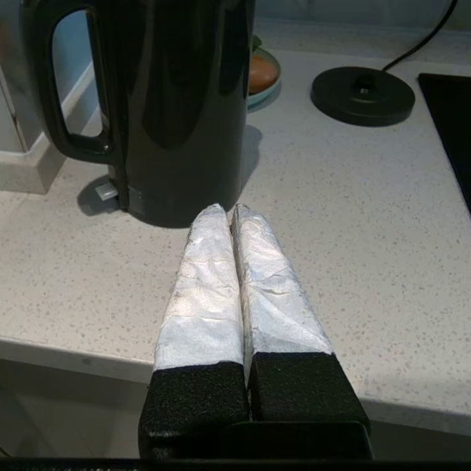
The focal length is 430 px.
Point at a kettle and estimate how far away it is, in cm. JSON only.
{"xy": [171, 105], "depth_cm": 34.6}
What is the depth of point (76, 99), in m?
0.540
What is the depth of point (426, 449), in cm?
36.3
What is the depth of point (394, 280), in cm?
39.4
